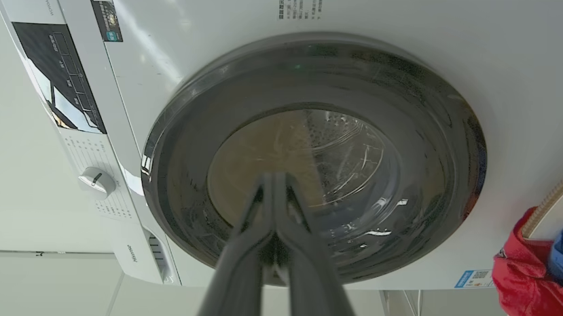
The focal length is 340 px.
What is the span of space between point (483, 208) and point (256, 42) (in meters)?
0.459

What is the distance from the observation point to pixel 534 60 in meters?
0.403

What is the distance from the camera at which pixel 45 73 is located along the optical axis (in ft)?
1.363

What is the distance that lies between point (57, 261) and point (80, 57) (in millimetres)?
1436

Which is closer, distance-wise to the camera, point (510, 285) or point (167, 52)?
point (167, 52)

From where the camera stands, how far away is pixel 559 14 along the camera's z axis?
1.218 ft

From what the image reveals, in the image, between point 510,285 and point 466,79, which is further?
point 510,285

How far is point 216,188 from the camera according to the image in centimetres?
52.6

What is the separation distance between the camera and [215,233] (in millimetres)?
567

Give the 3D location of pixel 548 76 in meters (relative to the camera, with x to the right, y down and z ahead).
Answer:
(0.327, -0.100, 0.416)

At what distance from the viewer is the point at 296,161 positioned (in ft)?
1.758

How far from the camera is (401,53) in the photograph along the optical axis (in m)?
0.357

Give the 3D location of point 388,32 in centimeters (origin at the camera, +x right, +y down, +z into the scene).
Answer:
(11.8, -13.9, 37.8)

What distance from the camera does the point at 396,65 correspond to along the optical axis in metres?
0.357

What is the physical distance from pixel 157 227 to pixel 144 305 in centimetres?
87.0

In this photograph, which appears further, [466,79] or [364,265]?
[364,265]

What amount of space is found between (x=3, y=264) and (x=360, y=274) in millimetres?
1629
